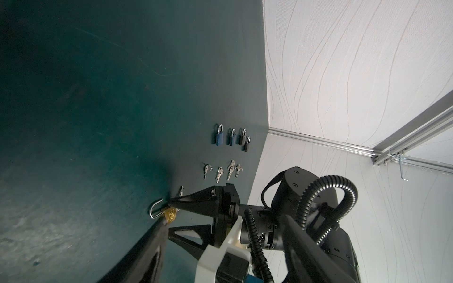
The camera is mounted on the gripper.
State whether the thin silver key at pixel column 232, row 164 appears to the right or left of the fingertips in the image.
(A) left
(B) right
(B) right

Does 45 centimetres of forward motion overshoot the padlock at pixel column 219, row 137, in terms of where the gripper's fingertips end up?
(A) Yes
(B) No
(A) Yes

